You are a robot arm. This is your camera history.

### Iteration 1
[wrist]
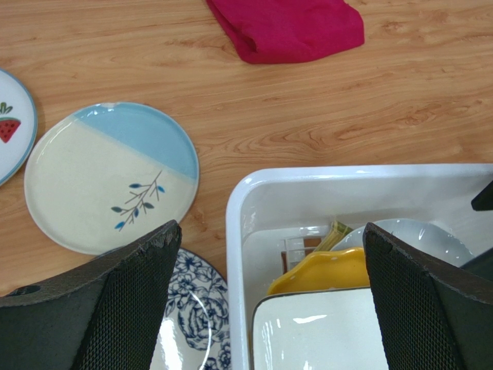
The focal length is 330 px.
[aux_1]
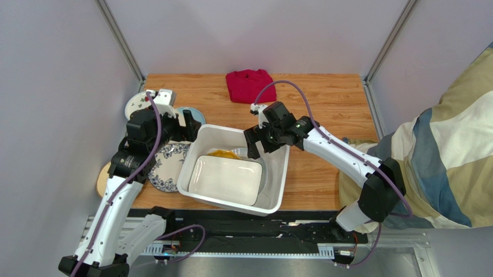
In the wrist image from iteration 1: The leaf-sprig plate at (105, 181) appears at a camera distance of 43.9 cm.

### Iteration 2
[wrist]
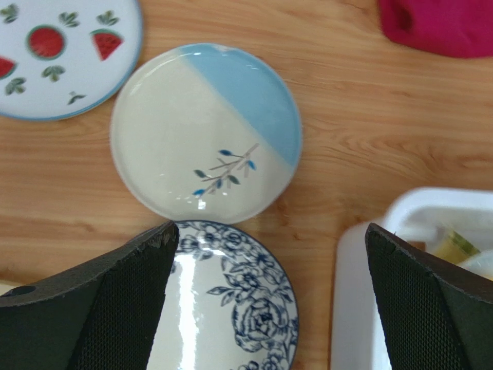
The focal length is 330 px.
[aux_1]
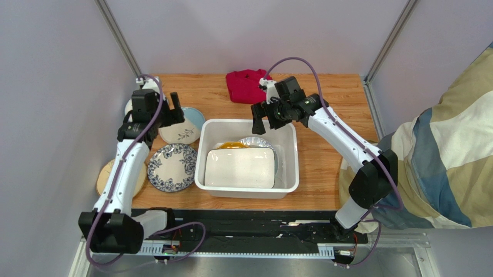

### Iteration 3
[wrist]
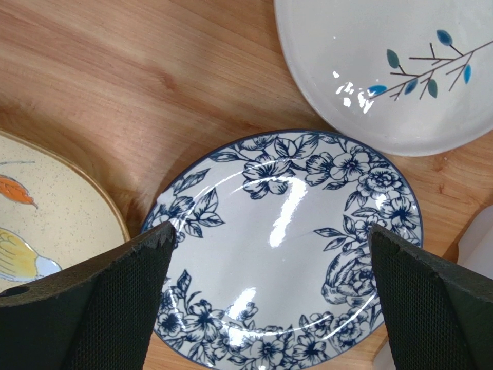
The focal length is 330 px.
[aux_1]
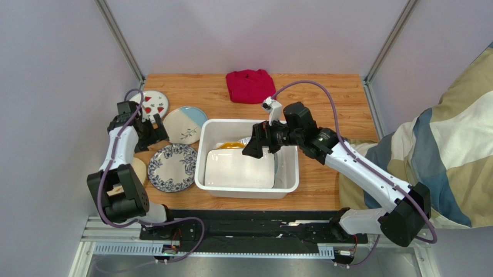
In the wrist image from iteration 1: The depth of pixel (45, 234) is 40.4 cm.
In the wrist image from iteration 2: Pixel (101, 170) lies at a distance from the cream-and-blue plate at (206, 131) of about 12.2 cm.
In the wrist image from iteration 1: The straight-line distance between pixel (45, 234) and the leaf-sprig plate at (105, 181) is 9.0 cm.
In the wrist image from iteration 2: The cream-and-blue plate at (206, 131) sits 38.2 cm from the camera.
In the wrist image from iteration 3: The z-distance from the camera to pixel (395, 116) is 22.5 cm.
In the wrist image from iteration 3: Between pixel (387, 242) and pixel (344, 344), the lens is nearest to pixel (387, 242).
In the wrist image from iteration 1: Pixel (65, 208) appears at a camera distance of 42.3 cm.
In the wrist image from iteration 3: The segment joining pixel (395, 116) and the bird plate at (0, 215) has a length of 26.6 cm.
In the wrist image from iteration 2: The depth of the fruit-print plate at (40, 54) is 38.1 cm.
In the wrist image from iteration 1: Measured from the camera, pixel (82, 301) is 7.7 cm away.
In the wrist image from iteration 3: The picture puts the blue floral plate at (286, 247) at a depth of 25.6 cm.
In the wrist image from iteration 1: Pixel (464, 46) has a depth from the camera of 59.7 cm.
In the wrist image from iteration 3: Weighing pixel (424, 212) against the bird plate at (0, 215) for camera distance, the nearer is the bird plate at (0, 215).
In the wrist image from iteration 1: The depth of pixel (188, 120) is 48.8 cm.
